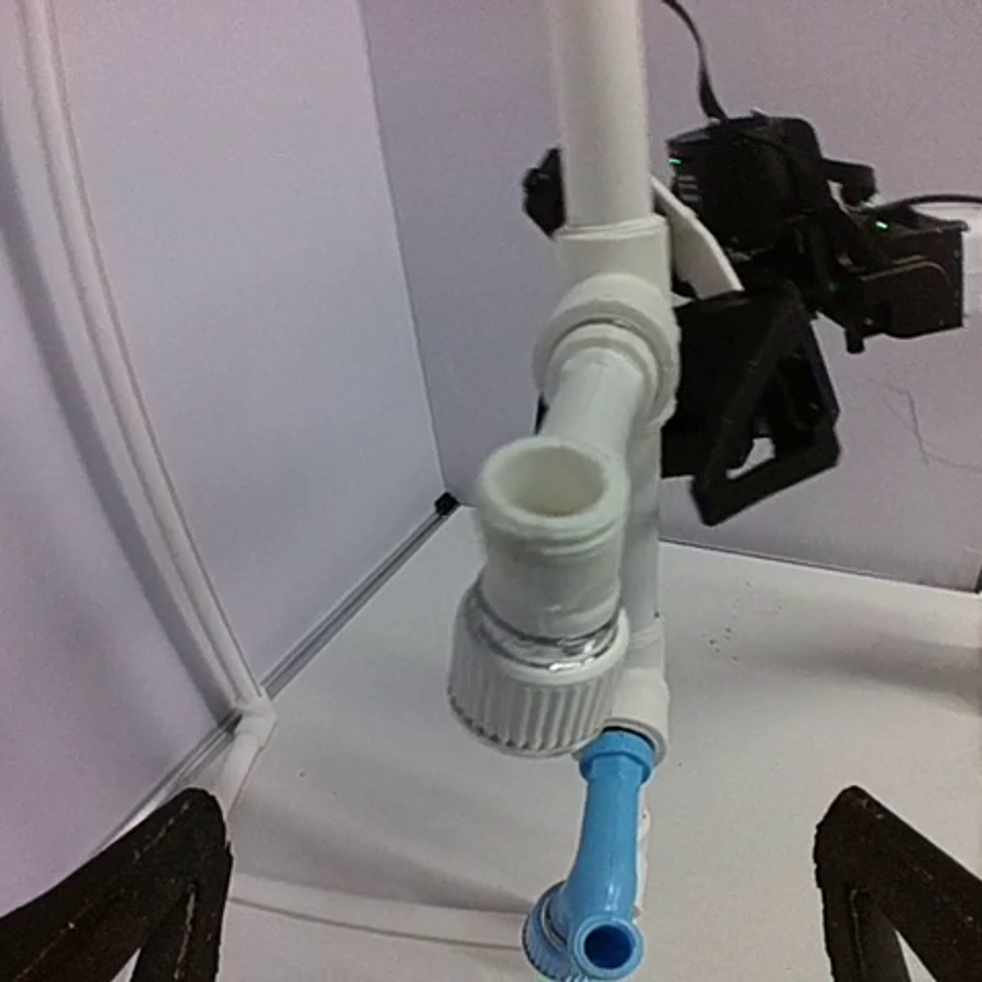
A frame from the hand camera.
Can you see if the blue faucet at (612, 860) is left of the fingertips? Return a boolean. False
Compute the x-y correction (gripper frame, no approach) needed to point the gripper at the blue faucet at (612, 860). 1.0 in to the right, then 4.1 in down.
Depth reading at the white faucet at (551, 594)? ~4.8 in.
